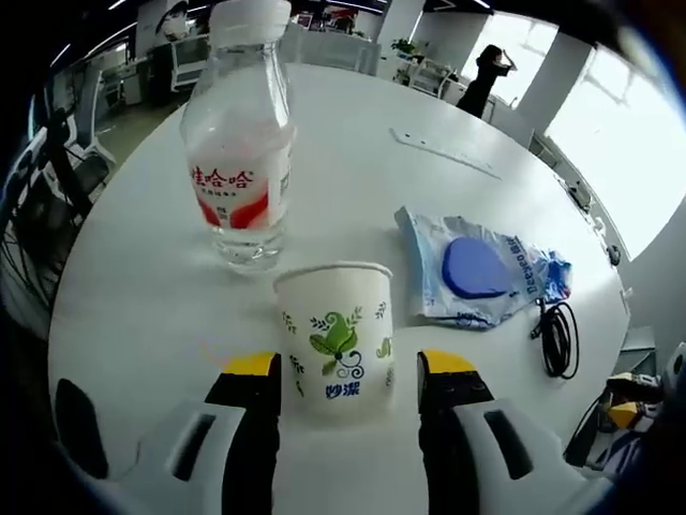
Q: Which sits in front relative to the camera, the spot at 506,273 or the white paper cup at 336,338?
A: white paper cup at 336,338
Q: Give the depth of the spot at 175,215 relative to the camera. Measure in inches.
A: 6.8
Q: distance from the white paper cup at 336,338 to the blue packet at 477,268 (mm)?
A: 187
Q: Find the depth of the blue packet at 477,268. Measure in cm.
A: 21.7
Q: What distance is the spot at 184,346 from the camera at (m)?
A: 0.121
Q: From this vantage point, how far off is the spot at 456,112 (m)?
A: 0.699
